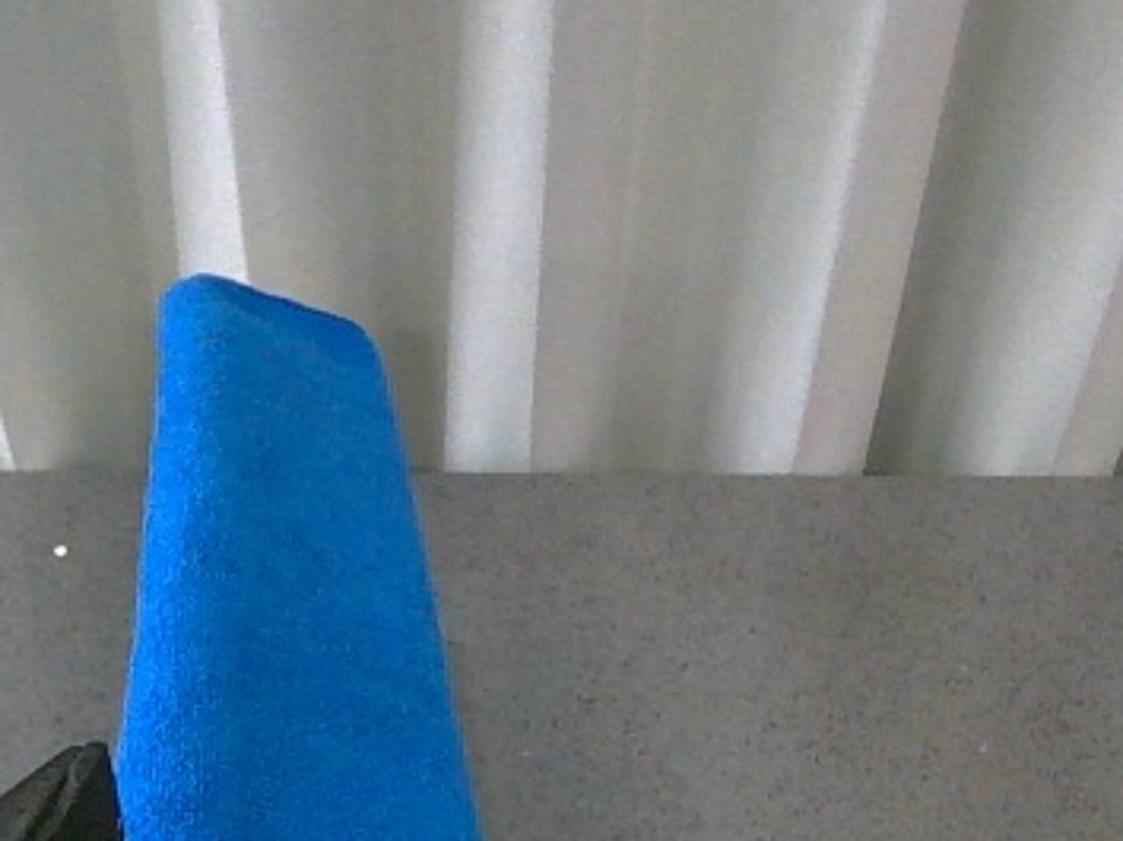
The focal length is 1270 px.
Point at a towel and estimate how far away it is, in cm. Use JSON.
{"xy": [299, 709], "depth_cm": 33.9}
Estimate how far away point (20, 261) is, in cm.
64.4
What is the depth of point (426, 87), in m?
0.628
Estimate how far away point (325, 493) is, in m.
0.421
